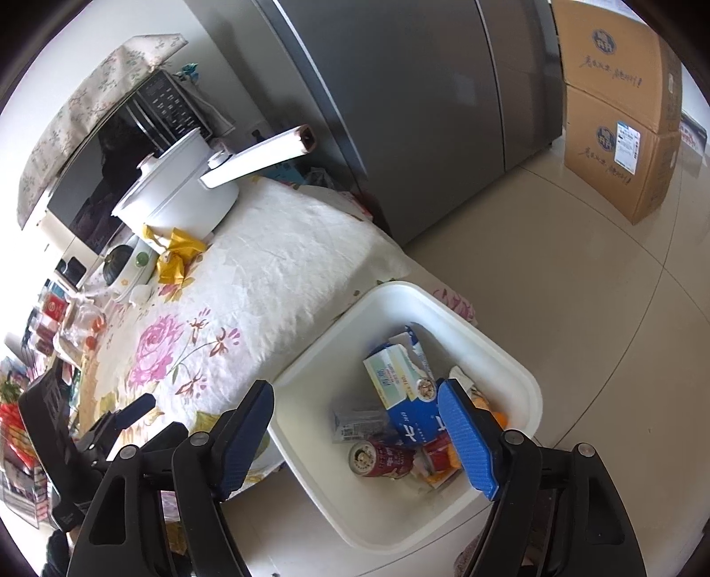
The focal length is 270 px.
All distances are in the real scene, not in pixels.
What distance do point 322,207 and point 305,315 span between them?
0.160 metres

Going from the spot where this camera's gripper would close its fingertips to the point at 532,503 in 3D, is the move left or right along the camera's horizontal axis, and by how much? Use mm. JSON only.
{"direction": "right", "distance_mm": 42}

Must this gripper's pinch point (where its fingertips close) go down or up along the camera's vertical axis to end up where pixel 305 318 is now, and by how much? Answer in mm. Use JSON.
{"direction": "up", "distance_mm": 31}

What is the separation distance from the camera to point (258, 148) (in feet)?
1.012

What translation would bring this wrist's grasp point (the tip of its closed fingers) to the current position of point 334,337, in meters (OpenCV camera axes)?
(-0.025, -0.010, 0.166)

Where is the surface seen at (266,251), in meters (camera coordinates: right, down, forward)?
(-0.118, -0.079, 0.337)

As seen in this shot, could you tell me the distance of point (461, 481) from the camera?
297 mm

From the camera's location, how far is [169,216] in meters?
0.355

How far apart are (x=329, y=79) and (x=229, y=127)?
400mm

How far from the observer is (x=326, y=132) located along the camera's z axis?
1.394 ft

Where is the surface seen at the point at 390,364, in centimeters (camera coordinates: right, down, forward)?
(4.0, 6.2, 32.0)

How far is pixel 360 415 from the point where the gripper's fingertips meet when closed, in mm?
236

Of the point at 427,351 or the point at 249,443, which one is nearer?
the point at 249,443

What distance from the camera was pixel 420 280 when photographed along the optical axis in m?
0.311

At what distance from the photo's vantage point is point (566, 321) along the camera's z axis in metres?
0.428

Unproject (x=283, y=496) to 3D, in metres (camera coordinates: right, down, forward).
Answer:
(-0.151, 0.380, 0.457)

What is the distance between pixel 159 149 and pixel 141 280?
0.310 m

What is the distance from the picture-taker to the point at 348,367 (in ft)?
1.124

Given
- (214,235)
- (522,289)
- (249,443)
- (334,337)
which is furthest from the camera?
(522,289)

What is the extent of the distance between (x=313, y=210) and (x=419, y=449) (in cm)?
33.9

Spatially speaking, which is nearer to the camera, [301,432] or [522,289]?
[301,432]

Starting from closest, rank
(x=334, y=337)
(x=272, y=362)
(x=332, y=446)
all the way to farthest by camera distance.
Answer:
(x=272, y=362), (x=334, y=337), (x=332, y=446)

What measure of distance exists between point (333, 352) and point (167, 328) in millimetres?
276

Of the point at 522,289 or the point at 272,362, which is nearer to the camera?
the point at 272,362

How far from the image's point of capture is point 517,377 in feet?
0.676

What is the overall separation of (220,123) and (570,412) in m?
0.988

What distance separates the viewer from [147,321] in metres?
0.396
